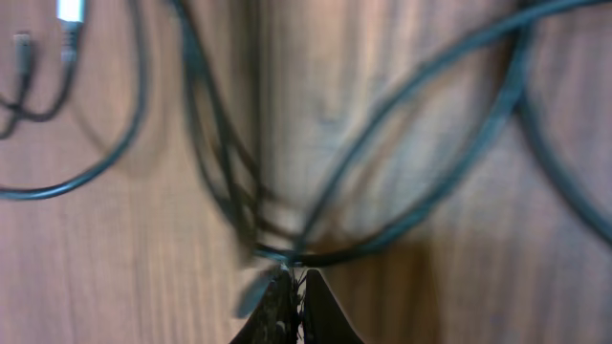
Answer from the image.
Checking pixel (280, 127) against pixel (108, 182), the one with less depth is pixel (280, 127).
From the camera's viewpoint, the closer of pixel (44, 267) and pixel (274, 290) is pixel (274, 290).
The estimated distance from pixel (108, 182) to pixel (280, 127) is thirteen centimetres.
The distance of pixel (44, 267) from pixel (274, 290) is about twenty-seven centimetres.
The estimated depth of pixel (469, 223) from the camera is nine centimetres.
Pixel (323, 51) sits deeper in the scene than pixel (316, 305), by four centimetres.
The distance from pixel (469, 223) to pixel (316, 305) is five centimetres.
